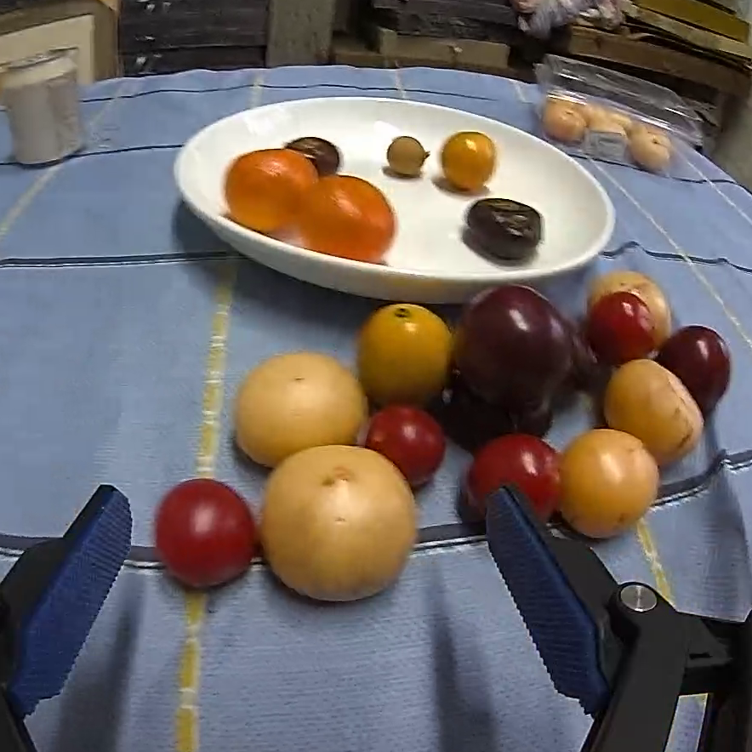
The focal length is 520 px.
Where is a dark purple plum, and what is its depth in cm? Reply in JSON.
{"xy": [517, 336], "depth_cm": 15.1}
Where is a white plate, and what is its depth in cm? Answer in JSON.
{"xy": [554, 179], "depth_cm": 31.3}
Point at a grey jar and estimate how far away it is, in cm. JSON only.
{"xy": [42, 111], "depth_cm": 34.0}
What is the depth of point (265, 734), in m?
0.11
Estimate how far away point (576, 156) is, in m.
0.42
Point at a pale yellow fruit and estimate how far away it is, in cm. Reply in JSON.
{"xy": [338, 521], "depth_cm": 12.8}
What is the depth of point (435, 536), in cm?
15.9
